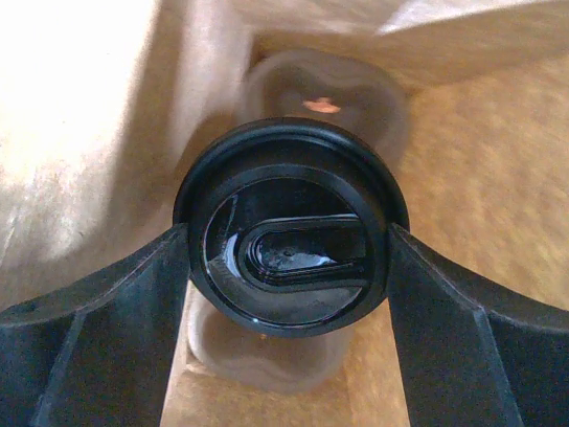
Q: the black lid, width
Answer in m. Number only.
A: 0.074
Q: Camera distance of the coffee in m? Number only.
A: 0.138
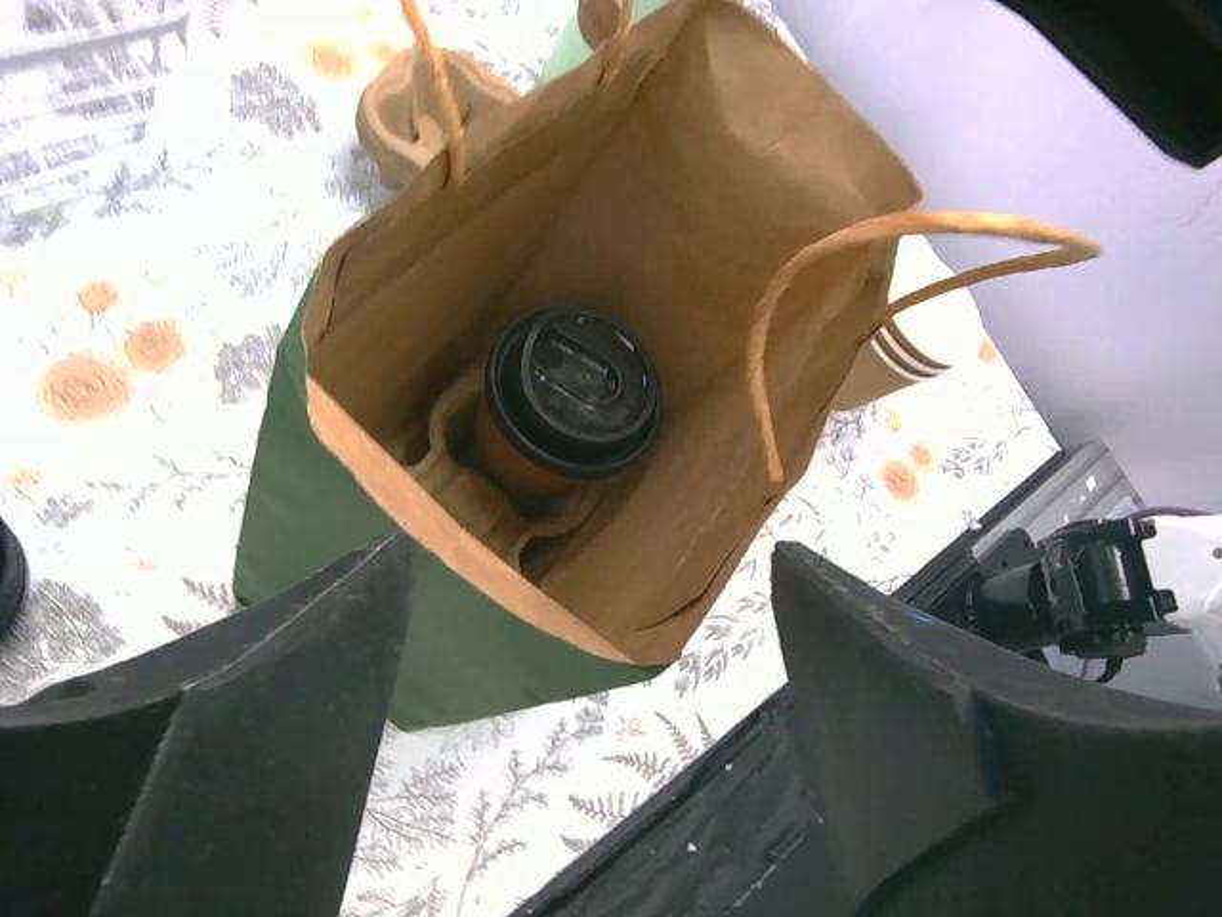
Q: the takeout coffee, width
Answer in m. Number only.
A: 0.092
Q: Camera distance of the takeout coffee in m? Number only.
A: 0.343
